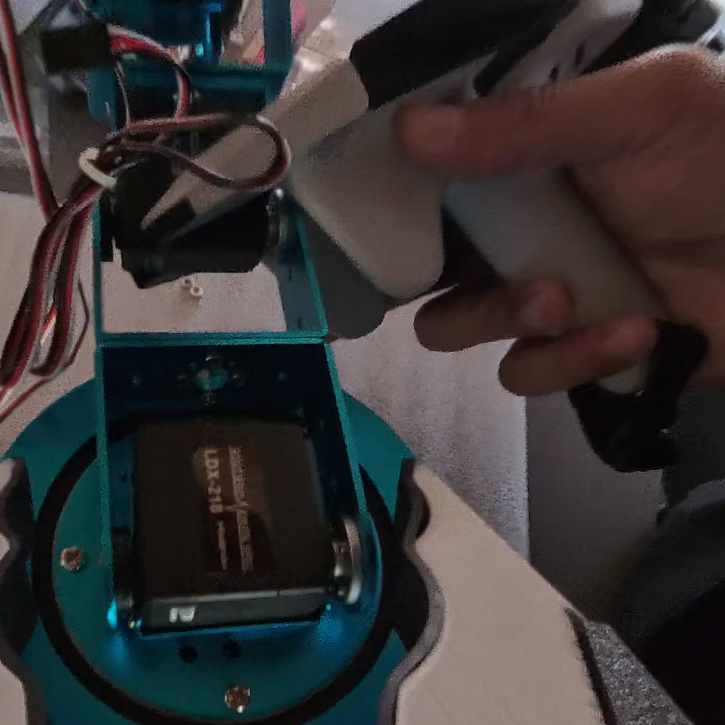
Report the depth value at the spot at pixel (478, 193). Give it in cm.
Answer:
Roughly 21.8 centimetres.
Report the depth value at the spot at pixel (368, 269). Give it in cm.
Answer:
Roughly 18.9 centimetres.
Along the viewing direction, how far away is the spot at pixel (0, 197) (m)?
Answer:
Roughly 0.301 metres.
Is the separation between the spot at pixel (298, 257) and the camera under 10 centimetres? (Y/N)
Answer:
N.
